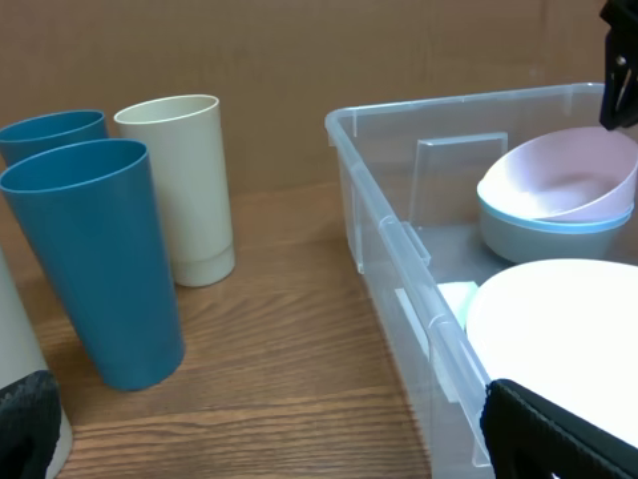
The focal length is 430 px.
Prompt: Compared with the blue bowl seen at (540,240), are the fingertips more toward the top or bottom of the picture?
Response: The fingertips are nearer the bottom of the picture than the blue bowl seen at (540,240).

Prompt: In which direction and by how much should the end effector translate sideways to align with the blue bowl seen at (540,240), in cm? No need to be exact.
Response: The lateral move that lines the hand up with the blue bowl seen at (540,240) is 22 cm to the right.

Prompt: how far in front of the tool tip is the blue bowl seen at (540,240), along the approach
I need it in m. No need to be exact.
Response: In the gripper's forward direction, the gap from the tips to the blue bowl seen at (540,240) measures 0.25 m.

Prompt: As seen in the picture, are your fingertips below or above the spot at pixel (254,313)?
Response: In the picture, the fingertips are below the spot at pixel (254,313).

